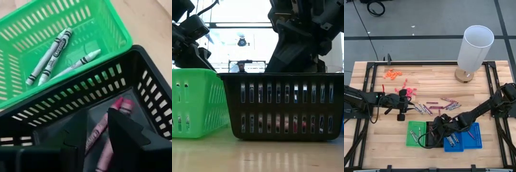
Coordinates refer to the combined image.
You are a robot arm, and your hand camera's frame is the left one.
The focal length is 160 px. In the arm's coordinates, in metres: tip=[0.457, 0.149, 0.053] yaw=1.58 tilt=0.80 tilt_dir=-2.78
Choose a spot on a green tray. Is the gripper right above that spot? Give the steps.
Green tray: at (3, 72)
Spot straight below the gripper: (113, 124)
Gap right in the picture ≈ -0.123 m
Gap up in the picture ≈ 0.063 m
Picture right, in the arm's axes = (cos(yaw), sin(yaw)) = (cos(1.58), sin(1.58)) = (-0.009, 1.000)
Picture up, in the arm's axes = (-sin(yaw), cos(yaw)) = (-1.000, -0.009)
Move = gap right × picture right + gap up × picture up = -0.123 × (-0.009, 1.000) + 0.063 × (-1.000, -0.009) = (-0.062, -0.124) m
Goal = tip + move = (0.457, 0.149) + (-0.062, -0.124) = (0.395, 0.025) m
Distance to move = √((-0.062)² + (-0.124)²) = 0.139 m
Lined up (within 0.02 m)? 0.139 ≥ 0.02, so no
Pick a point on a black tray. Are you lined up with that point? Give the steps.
Black tray: at (75, 95)
Spot straight below the gripper: (113, 124)
Gap right in the picture ≈ -0.029 m
Gap up in the picture ≈ 0.024 m
Picture right, in the arm's axes = (cos(yaw), sin(yaw)) = (cos(1.58), sin(1.58)) = (-0.009, 1.000)
Picture up, in the arm's axes = (-sin(yaw), cos(yaw)) = (-1.000, -0.009)
Move = gap right × picture right + gap up × picture up = -0.029 × (-0.009, 1.000) + 0.024 × (-1.000, -0.009) = (-0.024, -0.029) m
Goal = tip + move = (0.457, 0.149) + (-0.024, -0.029) = (0.433, 0.120) m
Distance to move = √((-0.024)² + (-0.029)²) = 0.038 m
Lined up (within 0.02 m)? 0.038 ≥ 0.02, so no
